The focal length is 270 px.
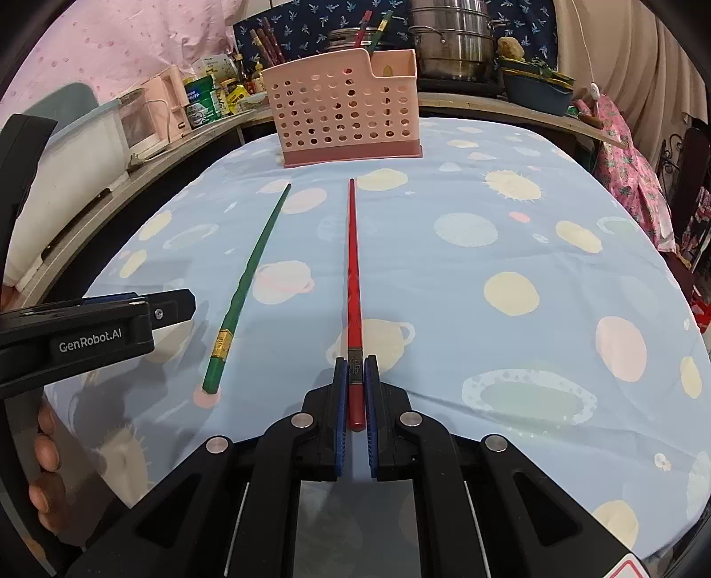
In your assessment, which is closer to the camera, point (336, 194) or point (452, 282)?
point (452, 282)

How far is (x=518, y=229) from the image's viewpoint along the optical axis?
0.609 feet

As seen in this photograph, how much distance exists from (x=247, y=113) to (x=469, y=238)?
0.708 m

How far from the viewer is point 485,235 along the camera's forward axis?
18.5 centimetres

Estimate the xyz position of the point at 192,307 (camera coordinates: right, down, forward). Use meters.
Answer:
(-0.103, 0.006, 0.149)

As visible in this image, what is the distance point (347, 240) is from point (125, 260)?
293mm

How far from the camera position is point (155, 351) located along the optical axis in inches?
6.03

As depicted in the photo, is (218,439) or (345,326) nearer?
(218,439)

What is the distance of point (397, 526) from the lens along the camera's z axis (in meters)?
0.078

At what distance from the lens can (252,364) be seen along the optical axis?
0.455ft

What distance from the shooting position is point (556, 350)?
0.116 m

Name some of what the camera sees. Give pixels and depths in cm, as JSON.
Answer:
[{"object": "red chopstick", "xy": [354, 284], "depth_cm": 16.3}, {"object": "basket", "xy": [347, 119], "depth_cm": 27.4}, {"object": "green chopstick", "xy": [245, 284], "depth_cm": 18.3}]

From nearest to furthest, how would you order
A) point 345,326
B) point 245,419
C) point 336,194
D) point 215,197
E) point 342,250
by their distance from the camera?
1. point 245,419
2. point 345,326
3. point 342,250
4. point 336,194
5. point 215,197

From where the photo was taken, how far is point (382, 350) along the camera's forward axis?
0.445 feet

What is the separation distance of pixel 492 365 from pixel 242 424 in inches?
4.90

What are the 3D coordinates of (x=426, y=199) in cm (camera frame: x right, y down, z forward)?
(6.1, -8.8, 22.8)

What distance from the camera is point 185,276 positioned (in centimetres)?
20.5
